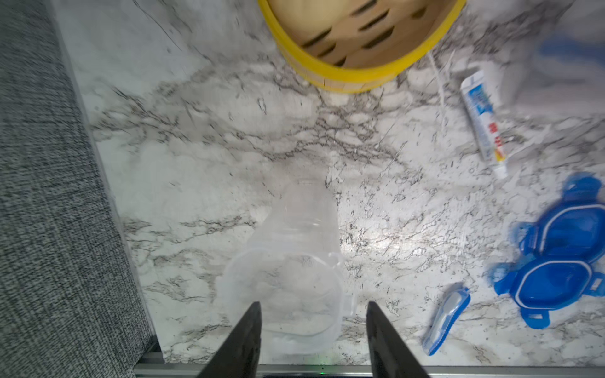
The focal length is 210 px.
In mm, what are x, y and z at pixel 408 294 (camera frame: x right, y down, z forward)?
(133, 127, 283)

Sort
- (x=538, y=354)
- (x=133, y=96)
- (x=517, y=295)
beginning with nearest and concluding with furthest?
(x=133, y=96) → (x=517, y=295) → (x=538, y=354)

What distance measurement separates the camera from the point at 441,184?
9.46 inches

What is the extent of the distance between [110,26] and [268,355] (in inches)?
16.89

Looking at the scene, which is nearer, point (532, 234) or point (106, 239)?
point (532, 234)

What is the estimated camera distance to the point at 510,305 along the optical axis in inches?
11.11

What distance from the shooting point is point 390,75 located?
16.6cm

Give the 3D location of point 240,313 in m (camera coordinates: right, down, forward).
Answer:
(-0.040, 0.066, 0.123)

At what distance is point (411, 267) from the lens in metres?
0.272

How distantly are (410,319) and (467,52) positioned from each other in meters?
0.308

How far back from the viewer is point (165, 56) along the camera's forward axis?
0.217m

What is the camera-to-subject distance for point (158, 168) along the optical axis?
0.819 ft

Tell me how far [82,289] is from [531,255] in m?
0.606

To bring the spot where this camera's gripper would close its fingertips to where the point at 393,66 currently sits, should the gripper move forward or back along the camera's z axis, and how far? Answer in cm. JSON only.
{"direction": "forward", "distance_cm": 6.2}

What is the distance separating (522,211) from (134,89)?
1.487 ft

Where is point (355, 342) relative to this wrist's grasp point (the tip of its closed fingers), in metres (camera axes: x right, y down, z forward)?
(0.068, 0.156, 0.215)

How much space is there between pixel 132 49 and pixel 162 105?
55 millimetres

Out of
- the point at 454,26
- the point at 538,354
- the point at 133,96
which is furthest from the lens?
the point at 538,354

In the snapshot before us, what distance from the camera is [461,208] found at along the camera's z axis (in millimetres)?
247

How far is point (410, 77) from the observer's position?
0.698 ft

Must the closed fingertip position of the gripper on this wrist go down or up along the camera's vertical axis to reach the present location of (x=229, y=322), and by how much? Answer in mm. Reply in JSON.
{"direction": "down", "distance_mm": 121}

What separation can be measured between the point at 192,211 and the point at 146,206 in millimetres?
59

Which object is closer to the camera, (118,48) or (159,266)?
(118,48)

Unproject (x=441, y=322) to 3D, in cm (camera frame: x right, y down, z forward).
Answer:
(17.7, 16.3, 28.3)

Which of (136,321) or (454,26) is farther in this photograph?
(136,321)

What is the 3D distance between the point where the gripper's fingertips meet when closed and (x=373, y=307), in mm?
29

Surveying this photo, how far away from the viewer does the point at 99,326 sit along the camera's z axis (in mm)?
321
